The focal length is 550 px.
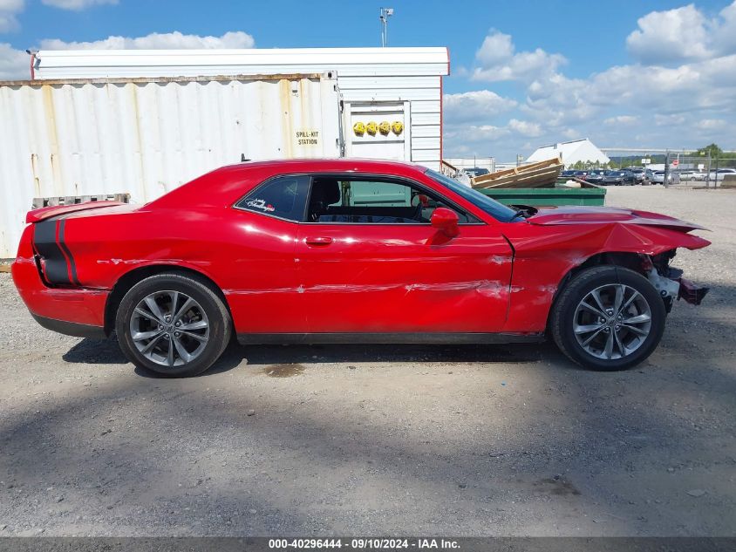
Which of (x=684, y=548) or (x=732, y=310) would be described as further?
(x=732, y=310)

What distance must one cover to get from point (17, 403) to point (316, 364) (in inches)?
84.0

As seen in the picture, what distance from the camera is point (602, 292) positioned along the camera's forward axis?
160 inches

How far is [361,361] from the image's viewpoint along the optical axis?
14.8ft

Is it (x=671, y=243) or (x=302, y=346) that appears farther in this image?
(x=302, y=346)

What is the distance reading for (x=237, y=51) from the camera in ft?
35.7

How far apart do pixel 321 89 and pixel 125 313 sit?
551cm

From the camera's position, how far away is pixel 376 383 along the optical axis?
4031mm

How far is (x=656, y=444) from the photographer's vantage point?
3.10 meters

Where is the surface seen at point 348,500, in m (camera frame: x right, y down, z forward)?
(-0.09, 1.08, 2.64)

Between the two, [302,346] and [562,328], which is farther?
[302,346]

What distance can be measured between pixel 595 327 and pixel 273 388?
7.91ft

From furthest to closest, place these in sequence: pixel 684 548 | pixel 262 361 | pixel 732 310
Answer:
pixel 732 310
pixel 262 361
pixel 684 548

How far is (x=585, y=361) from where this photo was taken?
13.4 feet

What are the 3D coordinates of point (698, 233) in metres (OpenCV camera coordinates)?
(7.31, -0.94, 12.13)

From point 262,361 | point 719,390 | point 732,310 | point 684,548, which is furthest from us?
point 732,310

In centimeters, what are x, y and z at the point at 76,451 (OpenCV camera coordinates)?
(-168, 101, 316)

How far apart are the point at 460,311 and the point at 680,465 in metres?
1.67

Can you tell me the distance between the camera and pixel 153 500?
268 centimetres

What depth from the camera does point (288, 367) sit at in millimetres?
4430

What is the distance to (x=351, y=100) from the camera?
10203mm

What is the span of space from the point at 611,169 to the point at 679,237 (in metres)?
56.4

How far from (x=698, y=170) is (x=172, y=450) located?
170ft
